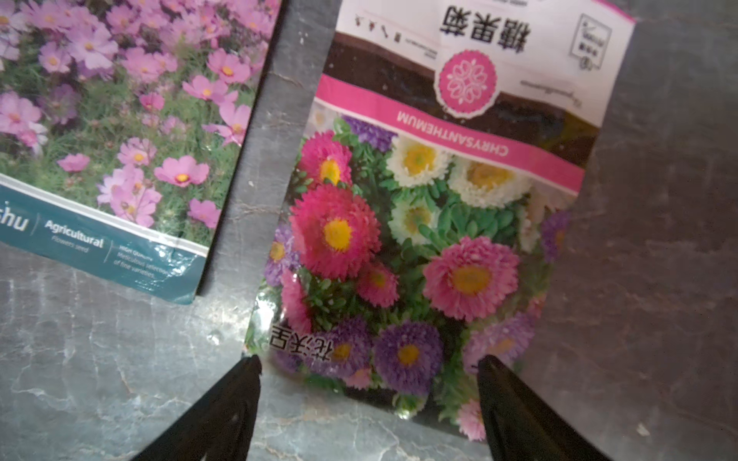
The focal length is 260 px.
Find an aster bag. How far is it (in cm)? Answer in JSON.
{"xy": [457, 114], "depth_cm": 10.4}
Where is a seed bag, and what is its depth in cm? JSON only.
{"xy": [129, 80], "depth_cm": 10.0}
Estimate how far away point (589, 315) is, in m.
0.107
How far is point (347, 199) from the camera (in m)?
0.105
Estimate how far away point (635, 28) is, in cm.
10.2
